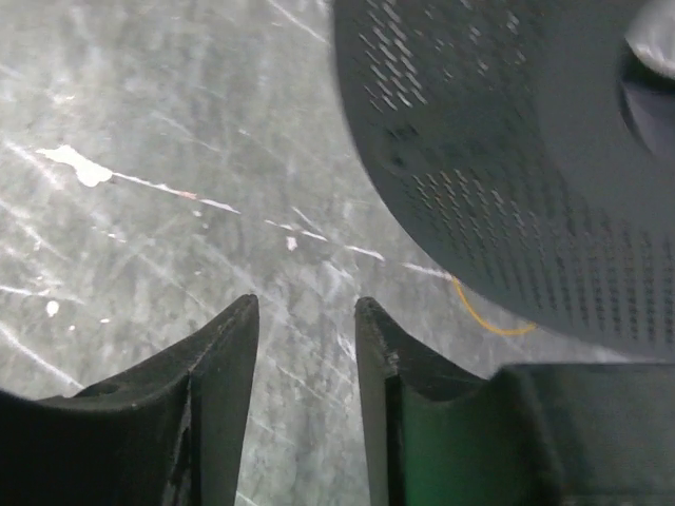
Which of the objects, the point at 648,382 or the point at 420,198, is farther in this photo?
the point at 420,198

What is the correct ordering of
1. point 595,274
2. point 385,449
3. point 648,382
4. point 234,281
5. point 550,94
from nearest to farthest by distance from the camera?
point 648,382, point 385,449, point 550,94, point 595,274, point 234,281

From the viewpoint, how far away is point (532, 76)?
0.339 ft

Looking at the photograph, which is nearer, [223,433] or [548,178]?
[223,433]

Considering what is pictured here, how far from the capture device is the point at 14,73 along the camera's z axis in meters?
0.25

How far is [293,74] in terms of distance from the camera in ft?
0.97

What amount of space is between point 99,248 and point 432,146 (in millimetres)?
214

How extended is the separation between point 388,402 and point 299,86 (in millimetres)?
261

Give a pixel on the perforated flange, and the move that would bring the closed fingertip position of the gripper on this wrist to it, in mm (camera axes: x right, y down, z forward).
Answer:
(544, 179), offset (64, -37, -28)

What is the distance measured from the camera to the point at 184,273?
0.896ft

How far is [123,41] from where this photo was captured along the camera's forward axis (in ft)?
0.89

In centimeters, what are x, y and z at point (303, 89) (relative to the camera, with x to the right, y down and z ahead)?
(-2.3, -10.7, 29.8)

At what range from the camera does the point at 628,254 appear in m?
0.13

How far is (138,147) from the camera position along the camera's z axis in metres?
0.27

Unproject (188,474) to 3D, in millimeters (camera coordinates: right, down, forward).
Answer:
(-24, 36, 72)

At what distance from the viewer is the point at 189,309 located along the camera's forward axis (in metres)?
0.27

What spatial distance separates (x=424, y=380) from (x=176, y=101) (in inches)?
10.04
